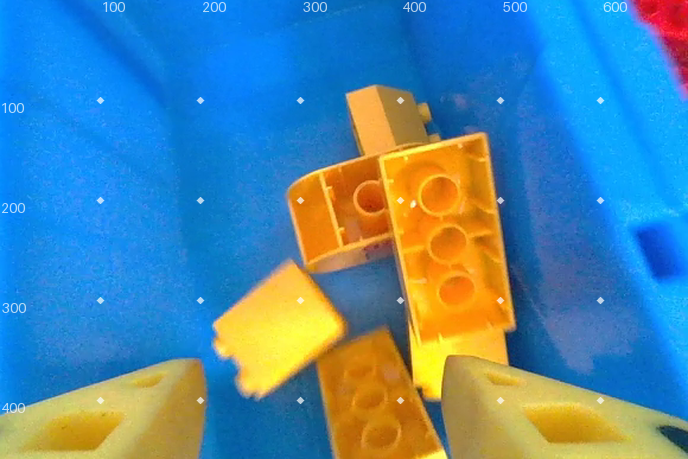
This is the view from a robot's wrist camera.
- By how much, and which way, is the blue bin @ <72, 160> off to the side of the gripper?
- Left: 7.9 centimetres
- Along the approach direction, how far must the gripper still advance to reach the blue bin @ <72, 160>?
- Approximately 7.0 centimetres
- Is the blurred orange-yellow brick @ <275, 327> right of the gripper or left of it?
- Left
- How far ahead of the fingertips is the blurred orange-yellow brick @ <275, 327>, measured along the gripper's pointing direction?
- Approximately 6.4 centimetres
